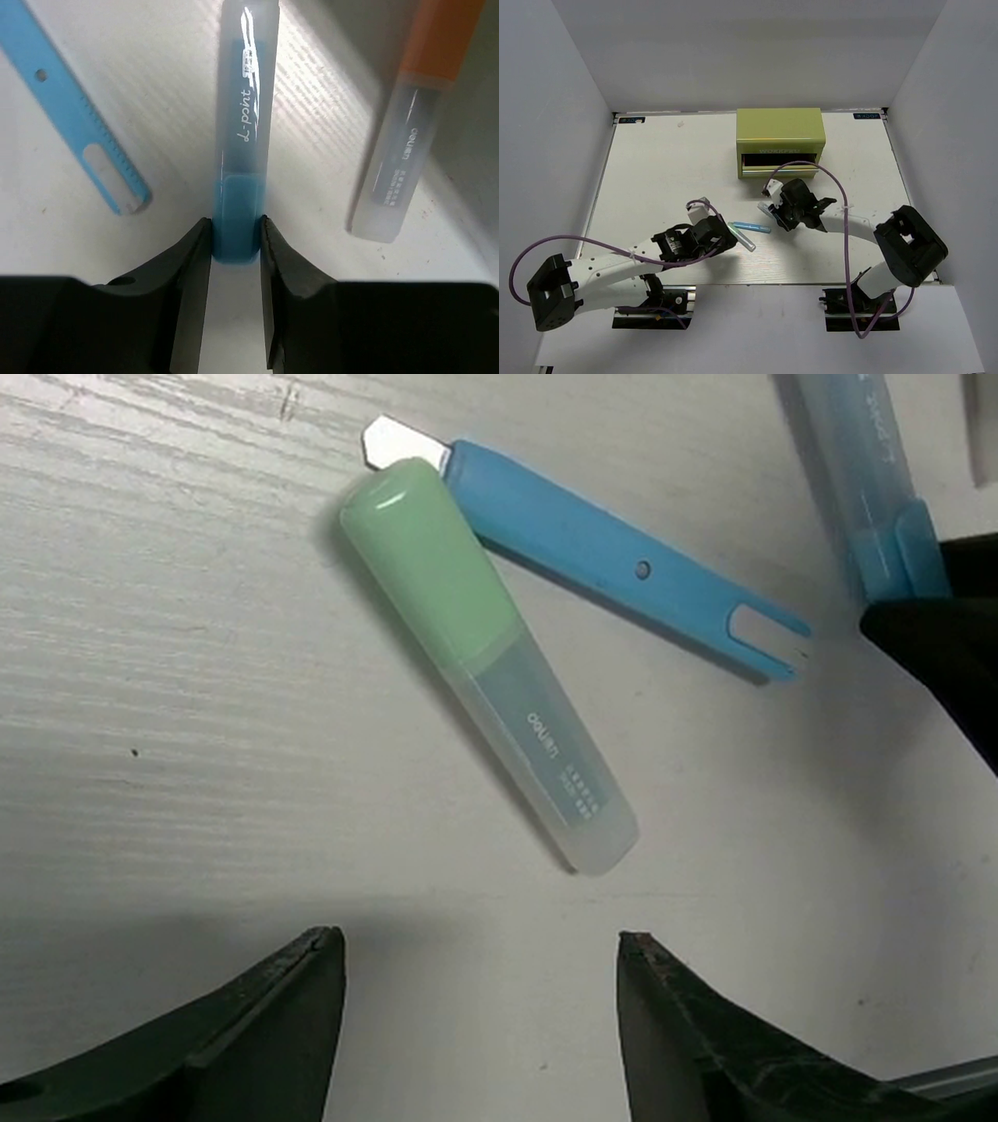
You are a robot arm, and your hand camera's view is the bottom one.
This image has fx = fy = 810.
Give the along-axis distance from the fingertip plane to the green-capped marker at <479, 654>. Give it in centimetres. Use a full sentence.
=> Looking down the gripper's axis, the fingertips are behind the green-capped marker at <479, 654> by 7.1cm.
